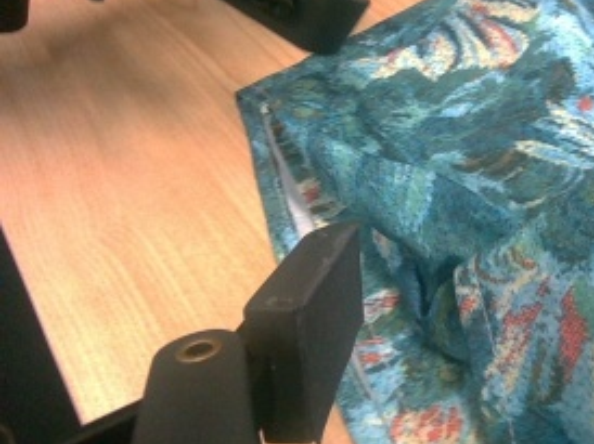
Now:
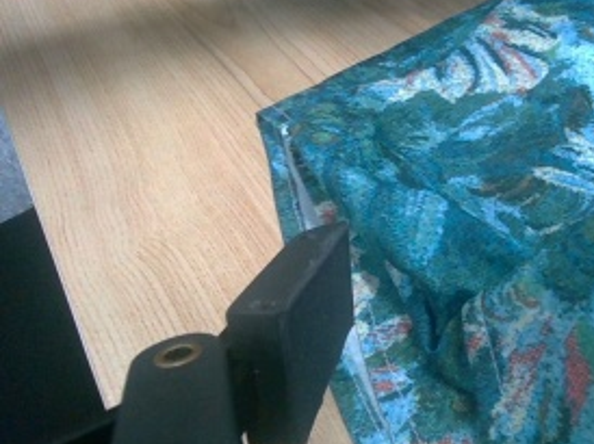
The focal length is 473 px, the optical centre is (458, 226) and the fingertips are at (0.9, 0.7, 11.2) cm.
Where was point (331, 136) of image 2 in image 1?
[313, 111]
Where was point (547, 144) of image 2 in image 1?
[529, 117]
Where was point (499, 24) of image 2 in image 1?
out of view
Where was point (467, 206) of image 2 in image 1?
[453, 178]
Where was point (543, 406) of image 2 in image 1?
[536, 365]
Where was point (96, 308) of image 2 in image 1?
[58, 294]
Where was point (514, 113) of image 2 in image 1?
[497, 90]
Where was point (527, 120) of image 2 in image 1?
[510, 96]
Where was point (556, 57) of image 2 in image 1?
[536, 28]
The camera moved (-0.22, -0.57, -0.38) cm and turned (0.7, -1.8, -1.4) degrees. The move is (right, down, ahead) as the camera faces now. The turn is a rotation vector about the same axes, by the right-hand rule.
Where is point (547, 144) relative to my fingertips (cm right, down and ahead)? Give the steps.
Match in image 1: (529, 117)
Lens distortion: small
Without the rotation = (529, 117) rotated by (-0.7, 1.8, 1.4) degrees = (547, 124)
Parallax in y = 124 - 144 = -20 px
Pixels from centre = 124 - 226 = -102 px
Depth = (focal length * move down - pixels from centre * move ahead) / parallax = (473 * (-0.57) - (-102) * (-0.38)) / (-20) = (-269.61 - 38.76) / (-20) = -308.37 / (-20) = 15.4 cm
Right of the camera = (x - centre x) * depth / focal length = (547 - 458) * 15.4 / 473 = 2.9 cm
Down from the camera = (y - centre y) * depth / focal length = (144 - 226) * 15.4 / 473 = -2.7 cm
From the fingertips = (right, down, depth) - fingertips = (2.9, -2.7, 15.4) - (0.9, 0.7, 11.2) = (2.0, -3.4, 4.2) cm
Between the fingers? no
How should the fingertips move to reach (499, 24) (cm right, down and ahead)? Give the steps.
Match in image 1: out of view, so can't triangulate
Estimated depth ~ 18.2 cm
Right of the camera = (x - centre x) * depth / focal length = (499 - 458) * 18.2 / 473 = 1.6 cm
Down from the camera = (y - centre y) * depth / focal length = (24 - 226) * 18.2 / 473 = -7.8 cm
From the fingertips = (right, down, depth) - fingertips = (1.6, -7.8, 18.2) - (0.9, 0.7, 11.2) = (0.7, -8.5, 7.0) cm
Between the fingers? no
